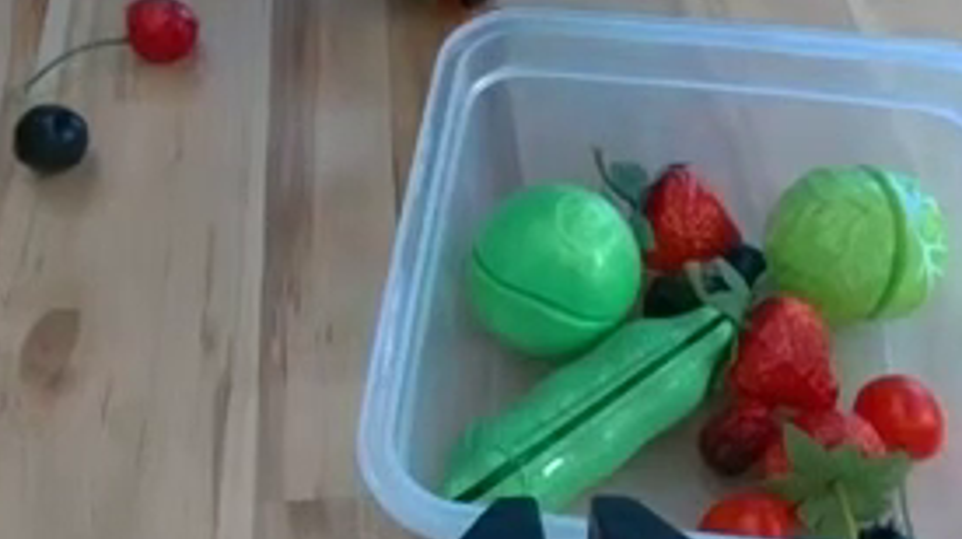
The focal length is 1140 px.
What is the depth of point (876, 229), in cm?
35.2
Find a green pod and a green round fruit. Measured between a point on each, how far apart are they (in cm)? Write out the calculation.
Green pod: pixel (540, 453), depth ≈ 33.0 cm
Green round fruit: pixel (557, 246), depth ≈ 36.1 cm
Offset in the image plane ≈ 6.3 cm
Depth offset = 36.1 - 33.0 = 3.1 cm
Total distance = sqrt(offset in the image plane^2 + depth offset^2) = sqrt(6.3^2 + 3.1^2) = 7.0 cm
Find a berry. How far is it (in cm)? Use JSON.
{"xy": [159, 19], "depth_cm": 46.0}
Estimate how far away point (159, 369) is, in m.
0.386
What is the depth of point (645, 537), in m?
0.094
